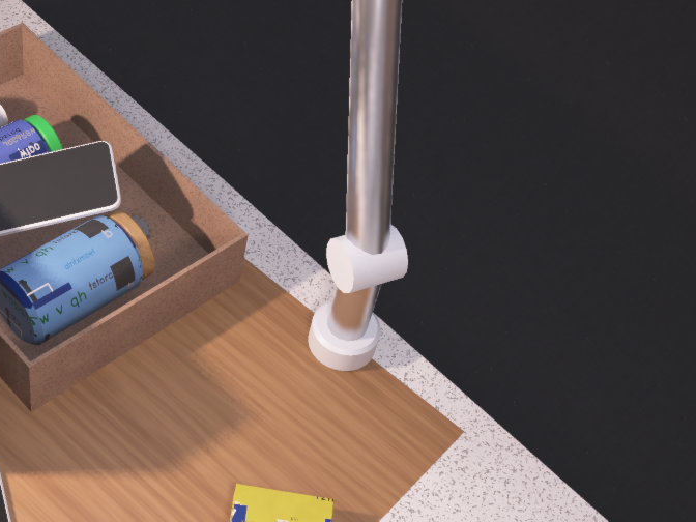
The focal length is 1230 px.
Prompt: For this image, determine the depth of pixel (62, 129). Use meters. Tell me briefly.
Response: Roughly 1.36 m from the viewpoint.

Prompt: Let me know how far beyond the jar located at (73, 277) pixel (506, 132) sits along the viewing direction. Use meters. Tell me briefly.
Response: Around 1.28 m, I think.

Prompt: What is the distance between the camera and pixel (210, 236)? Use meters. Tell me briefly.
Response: 1.27 m or so.

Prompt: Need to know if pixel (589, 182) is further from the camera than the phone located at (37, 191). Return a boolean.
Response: True

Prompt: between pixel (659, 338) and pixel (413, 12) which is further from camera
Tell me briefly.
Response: Pixel (413, 12), by depth.

